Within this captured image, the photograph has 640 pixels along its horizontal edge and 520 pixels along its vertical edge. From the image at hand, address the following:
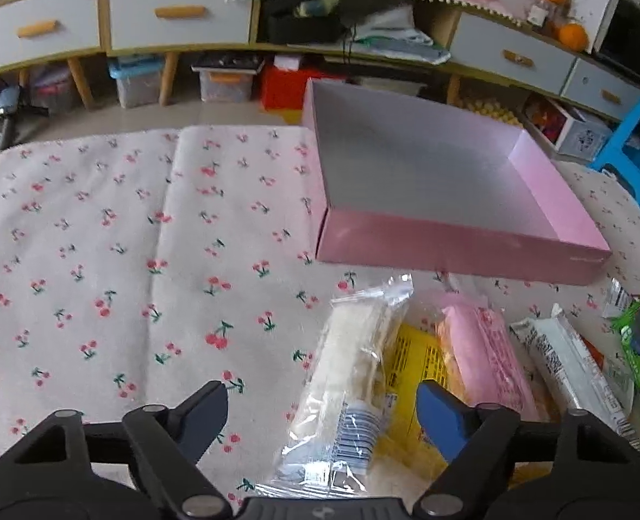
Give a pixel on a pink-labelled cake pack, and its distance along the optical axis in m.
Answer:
(477, 354), 0.178 m

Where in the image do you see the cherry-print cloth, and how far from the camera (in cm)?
(81, 261), 23.6 cm

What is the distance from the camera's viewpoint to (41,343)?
0.19 metres

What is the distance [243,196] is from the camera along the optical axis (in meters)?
0.30

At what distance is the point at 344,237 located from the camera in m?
0.25

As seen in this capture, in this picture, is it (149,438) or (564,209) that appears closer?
(149,438)

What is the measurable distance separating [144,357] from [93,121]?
1026 millimetres

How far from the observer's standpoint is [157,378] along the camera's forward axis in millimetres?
193

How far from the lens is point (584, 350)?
208 mm

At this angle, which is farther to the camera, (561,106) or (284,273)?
(561,106)

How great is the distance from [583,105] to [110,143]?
149.9 cm

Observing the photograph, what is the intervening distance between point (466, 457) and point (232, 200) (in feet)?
0.84

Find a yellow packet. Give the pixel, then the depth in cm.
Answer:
(412,359), 20.2 cm

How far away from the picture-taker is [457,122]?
1.297ft

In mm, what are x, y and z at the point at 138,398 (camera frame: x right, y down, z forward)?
(-93, 69, 183)

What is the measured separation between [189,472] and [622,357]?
0.34 meters

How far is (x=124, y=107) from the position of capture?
1008 millimetres

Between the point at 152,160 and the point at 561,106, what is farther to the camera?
the point at 561,106

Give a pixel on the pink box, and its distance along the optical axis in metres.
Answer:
(461, 245), 0.253 metres

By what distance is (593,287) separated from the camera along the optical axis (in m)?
0.31

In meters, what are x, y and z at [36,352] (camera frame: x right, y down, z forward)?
(-0.164, 0.049, 0.187)

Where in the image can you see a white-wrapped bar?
[564, 359]

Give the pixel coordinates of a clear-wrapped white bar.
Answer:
(352, 359)
